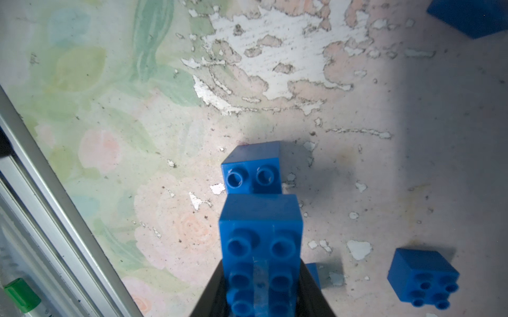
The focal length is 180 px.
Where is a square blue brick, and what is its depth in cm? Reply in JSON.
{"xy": [260, 221], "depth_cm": 6.9}
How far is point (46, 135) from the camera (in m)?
0.148
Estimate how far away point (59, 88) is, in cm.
13.4
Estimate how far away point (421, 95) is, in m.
0.110
